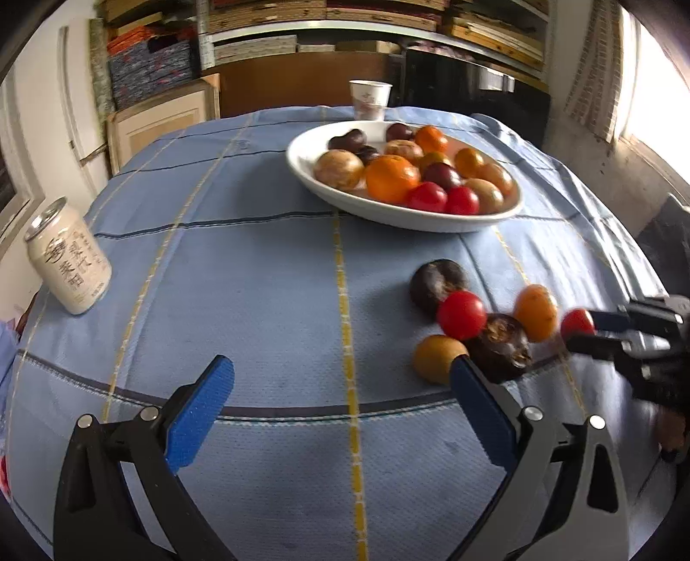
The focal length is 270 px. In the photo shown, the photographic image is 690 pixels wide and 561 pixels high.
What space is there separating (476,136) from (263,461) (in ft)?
2.071

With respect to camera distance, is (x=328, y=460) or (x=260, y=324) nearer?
(x=328, y=460)

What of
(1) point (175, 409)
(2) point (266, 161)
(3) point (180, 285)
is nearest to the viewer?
(1) point (175, 409)

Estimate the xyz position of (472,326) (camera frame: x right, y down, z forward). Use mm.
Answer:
(68, 22, 125)

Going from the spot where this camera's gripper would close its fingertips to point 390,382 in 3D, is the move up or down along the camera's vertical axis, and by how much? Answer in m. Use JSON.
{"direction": "down", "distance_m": 0.018}

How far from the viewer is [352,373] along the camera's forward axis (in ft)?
0.459

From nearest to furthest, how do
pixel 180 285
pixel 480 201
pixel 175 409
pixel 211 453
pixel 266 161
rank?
1. pixel 175 409
2. pixel 211 453
3. pixel 180 285
4. pixel 480 201
5. pixel 266 161

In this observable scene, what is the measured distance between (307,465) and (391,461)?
4.1 centimetres

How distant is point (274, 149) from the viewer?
33.7cm

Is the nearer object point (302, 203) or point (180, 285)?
point (180, 285)

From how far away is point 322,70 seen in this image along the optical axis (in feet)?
3.057

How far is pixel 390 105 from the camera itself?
1075 mm

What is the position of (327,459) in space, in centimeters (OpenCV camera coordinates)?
(-0.6, 8.5, 10.9)

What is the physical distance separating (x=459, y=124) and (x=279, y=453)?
26.79 inches

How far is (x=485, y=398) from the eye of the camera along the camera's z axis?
0.249 feet

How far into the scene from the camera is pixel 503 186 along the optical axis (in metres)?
0.227

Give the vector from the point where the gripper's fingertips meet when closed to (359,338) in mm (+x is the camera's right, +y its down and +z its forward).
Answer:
(11, -3, 23)

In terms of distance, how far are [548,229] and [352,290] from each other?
0.852 ft

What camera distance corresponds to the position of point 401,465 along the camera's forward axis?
0.106m

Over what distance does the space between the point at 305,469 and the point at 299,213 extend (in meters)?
0.199

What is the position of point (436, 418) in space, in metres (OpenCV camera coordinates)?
(0.051, 0.071, 0.122)

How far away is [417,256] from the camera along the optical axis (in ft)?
0.653

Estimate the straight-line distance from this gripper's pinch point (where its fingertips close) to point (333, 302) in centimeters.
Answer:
4.7

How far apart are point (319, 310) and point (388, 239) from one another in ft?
0.284

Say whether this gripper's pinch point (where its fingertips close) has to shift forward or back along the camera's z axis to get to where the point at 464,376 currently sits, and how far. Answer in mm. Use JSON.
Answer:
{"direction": "back", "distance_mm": 36}

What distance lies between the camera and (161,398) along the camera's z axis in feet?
0.395

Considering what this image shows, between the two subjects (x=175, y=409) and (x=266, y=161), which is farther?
(x=266, y=161)
